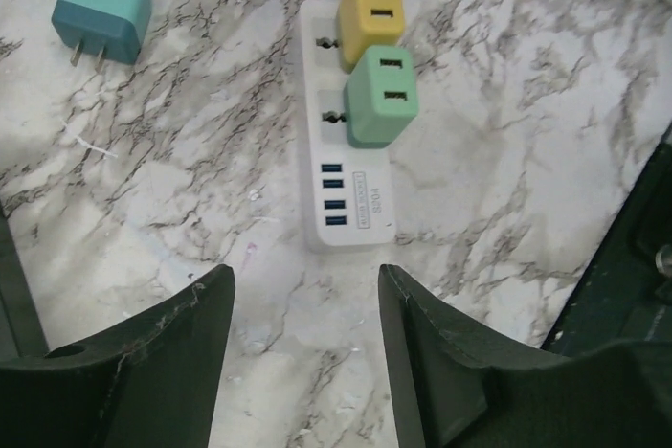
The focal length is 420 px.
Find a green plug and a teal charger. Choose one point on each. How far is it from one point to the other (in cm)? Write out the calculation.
Green plug: at (382, 105), depth ≈ 20.4 cm
Teal charger: at (100, 17), depth ≈ 22.9 cm
Offset across the image ≈ 16.4 cm
Depth offset = 22.9 - 20.4 = 2.5 cm
Total distance = sqrt(offset across the image^2 + depth offset^2) = sqrt(16.4^2 + 2.5^2) = 16.6 cm
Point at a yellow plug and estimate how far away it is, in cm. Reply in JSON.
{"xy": [370, 8], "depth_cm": 21.3}
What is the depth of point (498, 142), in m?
0.311
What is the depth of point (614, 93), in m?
0.350
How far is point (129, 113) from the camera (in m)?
0.249
